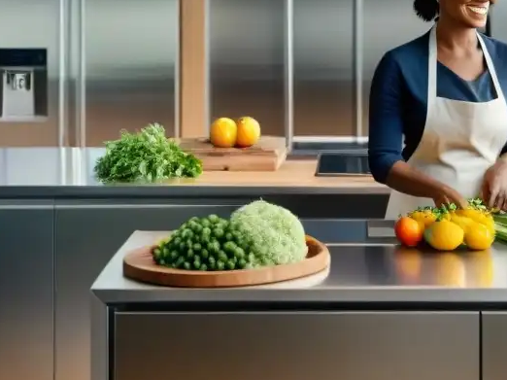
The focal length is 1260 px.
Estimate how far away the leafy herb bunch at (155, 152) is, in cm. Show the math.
Endpoints: (94, 171), (201, 161)
Physical size ≈ 36.0 cm
Size in pixels = √((201 − 94)² + (171 − 161)²) = 107 px
Depth = focal length × physical size / size in pixels = 1260 × 36.0 / 107 = 423.9 cm
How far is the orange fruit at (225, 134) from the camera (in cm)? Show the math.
Endpoints: (223, 116), (223, 148)
Physical size ≈ 11.3 cm
Size in pixels = 148 − 116 = 32 px
Depth = focal length × physical size / size in pixels = 1260 × 11.3 / 32 = 444.9 cm
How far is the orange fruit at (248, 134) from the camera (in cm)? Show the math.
Endpoints: (248, 116), (248, 147)
Physical size ≈ 11.4 cm
Size in pixels = 147 − 116 = 31 px
Depth = focal length × physical size / size in pixels = 1260 × 11.4 / 31 = 463.4 cm
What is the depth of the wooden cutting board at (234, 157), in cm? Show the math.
Endpoints: (181, 146), (286, 146)
Physical size ≈ 37.0 cm
Size in pixels = 286 − 181 = 105 px
Depth = focal length × physical size / size in pixels = 1260 × 37.0 / 105 = 444.0 cm
